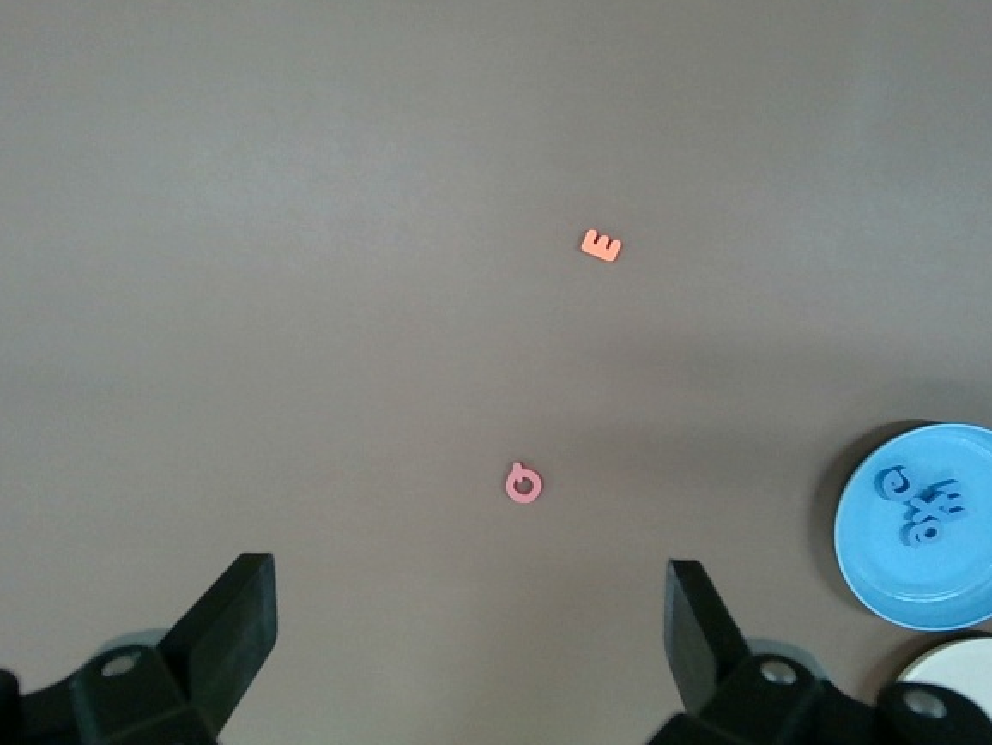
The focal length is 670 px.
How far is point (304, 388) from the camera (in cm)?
61.9
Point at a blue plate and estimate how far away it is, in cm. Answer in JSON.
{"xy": [944, 514], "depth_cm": 61.4}
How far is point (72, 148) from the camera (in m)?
0.59
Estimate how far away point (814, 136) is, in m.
0.59
